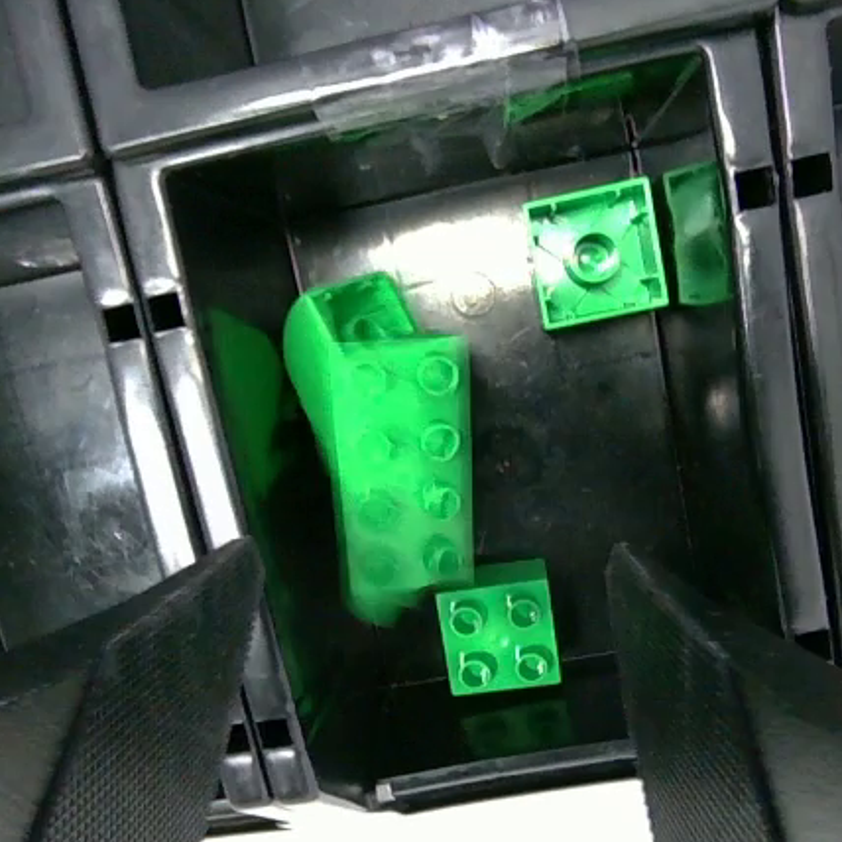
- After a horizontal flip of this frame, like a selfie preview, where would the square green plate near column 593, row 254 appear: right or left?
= left
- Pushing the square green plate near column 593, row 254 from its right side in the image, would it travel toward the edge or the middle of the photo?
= the middle
